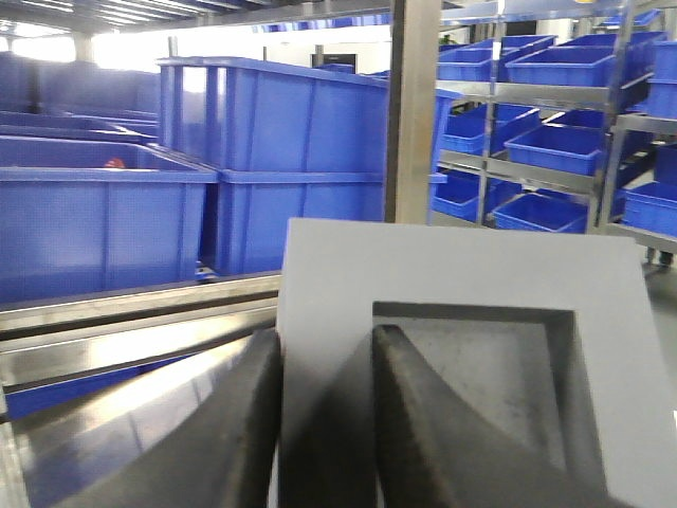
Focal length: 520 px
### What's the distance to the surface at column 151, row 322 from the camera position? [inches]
It's 26.0 in away.

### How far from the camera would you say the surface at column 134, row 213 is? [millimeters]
I'd estimate 689 mm.

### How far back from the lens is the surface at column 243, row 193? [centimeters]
Its depth is about 77.7 cm.

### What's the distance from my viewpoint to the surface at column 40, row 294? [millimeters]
The camera is 652 mm from the surface at column 40, row 294.

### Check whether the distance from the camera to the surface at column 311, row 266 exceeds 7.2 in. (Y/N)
N

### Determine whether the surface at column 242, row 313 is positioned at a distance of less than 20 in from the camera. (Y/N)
N

